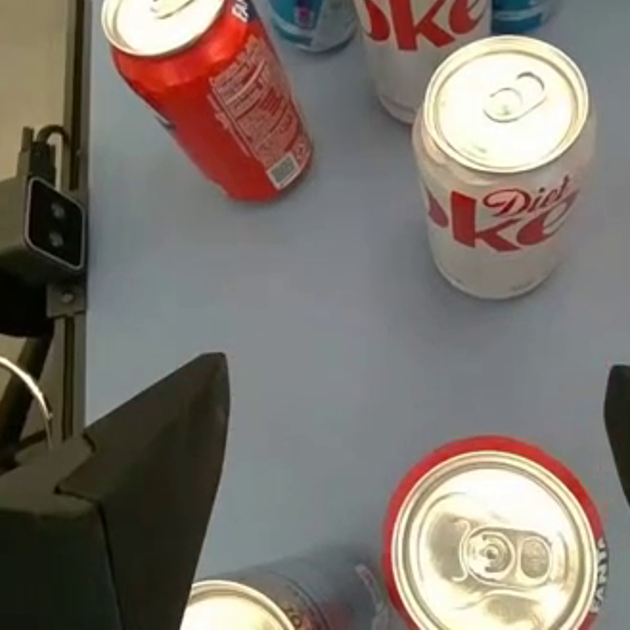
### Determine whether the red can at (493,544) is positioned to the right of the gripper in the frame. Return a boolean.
true

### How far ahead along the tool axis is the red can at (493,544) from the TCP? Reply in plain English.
Measured along the approach axis, the fingertips are short of the red can at (493,544) by 3.6 cm.

